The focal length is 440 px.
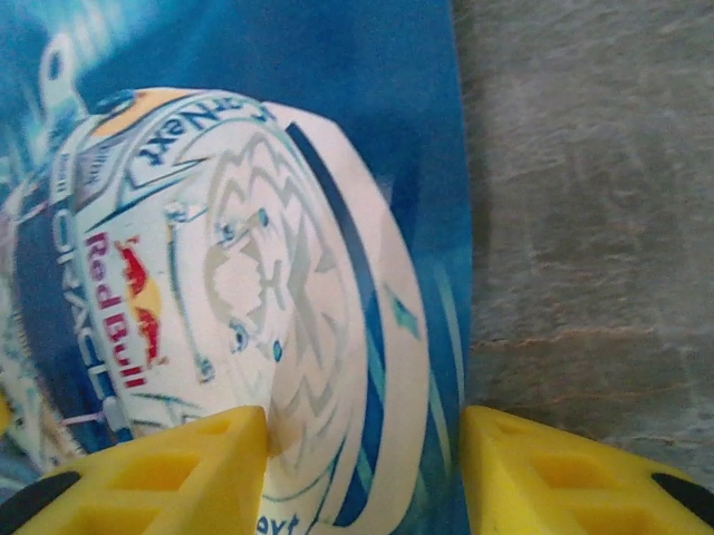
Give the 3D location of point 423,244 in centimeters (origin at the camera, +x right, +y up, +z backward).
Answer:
(1.3, 0.4, -9.0)

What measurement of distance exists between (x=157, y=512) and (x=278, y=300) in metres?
0.058

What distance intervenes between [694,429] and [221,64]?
129 millimetres

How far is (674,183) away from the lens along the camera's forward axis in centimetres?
7.3

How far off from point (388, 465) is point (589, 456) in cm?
4.5

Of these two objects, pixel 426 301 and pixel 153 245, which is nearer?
pixel 426 301

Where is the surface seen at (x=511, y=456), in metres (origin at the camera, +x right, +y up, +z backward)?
(0.024, -0.031, -0.070)

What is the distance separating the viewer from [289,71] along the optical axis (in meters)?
0.101

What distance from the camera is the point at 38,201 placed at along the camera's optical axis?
152mm

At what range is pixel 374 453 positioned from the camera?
0.100 meters

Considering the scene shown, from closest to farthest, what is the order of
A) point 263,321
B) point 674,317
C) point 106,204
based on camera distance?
1. point 674,317
2. point 263,321
3. point 106,204

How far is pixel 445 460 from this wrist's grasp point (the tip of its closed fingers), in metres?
0.020

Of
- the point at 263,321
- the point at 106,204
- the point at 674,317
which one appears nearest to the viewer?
the point at 674,317

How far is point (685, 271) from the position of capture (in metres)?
0.074

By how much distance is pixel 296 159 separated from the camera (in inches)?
4.03

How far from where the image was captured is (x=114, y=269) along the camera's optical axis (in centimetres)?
14.0

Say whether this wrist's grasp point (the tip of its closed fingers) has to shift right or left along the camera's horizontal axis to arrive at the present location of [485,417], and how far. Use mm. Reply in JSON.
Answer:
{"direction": "right", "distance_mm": 24}

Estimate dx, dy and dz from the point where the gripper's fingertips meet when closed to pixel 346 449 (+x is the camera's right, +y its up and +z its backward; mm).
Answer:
(-4, -9, -10)

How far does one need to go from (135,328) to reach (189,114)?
70mm

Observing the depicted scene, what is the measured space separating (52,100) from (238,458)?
0.440 feet

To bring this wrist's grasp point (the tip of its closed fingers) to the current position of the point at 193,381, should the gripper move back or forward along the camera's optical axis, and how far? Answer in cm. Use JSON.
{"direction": "forward", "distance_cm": 3.6}

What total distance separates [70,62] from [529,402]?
6.33 inches

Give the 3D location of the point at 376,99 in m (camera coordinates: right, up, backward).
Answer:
(0.003, 0.035, -0.092)

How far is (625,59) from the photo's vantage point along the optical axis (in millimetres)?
74

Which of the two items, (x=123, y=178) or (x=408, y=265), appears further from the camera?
(x=123, y=178)

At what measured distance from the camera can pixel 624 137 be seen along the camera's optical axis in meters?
0.075

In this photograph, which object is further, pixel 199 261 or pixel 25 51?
pixel 25 51
